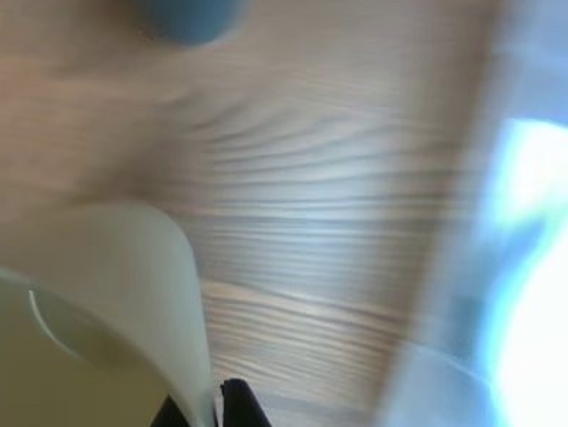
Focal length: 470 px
Please report the distance between the lens and the container at x=534, y=258.
a: 34cm
b: 52cm
-> a
So how far away from us is pixel x=263, y=388 in this picture?
a: 184cm
b: 57cm
c: 103cm
d: 32cm
-> d
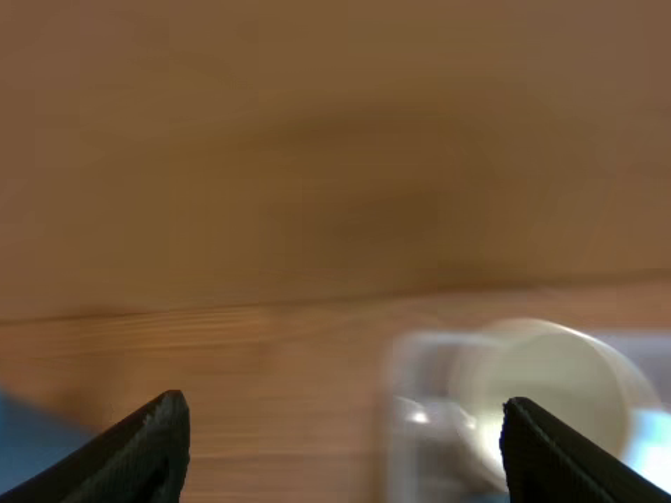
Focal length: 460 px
Please report the distance between the lens and the beige cup at x=543, y=380.
a: 43cm
b: 135cm
c: 25cm
d: 77cm
-> c
So how far away from us is pixel x=273, y=263 in this picture?
a: 46cm
b: 16cm
c: 27cm
d: 77cm
-> a
